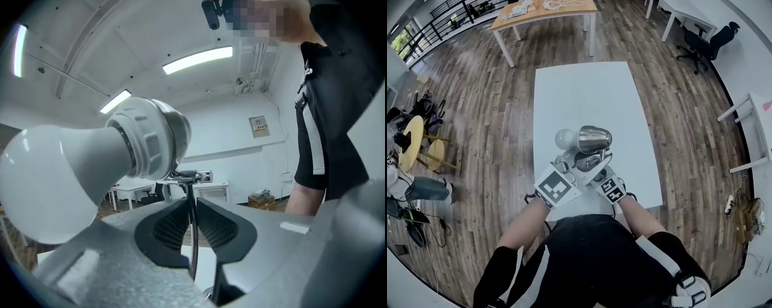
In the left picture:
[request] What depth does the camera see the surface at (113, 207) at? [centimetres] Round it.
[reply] approx. 215 cm
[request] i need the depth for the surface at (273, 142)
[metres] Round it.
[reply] approx. 1.92 m
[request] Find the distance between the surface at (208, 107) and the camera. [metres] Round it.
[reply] approx. 2.45 m
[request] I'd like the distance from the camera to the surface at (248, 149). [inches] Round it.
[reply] approx. 83 in
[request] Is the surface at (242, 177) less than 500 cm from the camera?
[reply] yes
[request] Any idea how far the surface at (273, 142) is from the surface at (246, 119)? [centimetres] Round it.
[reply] approx. 90 cm
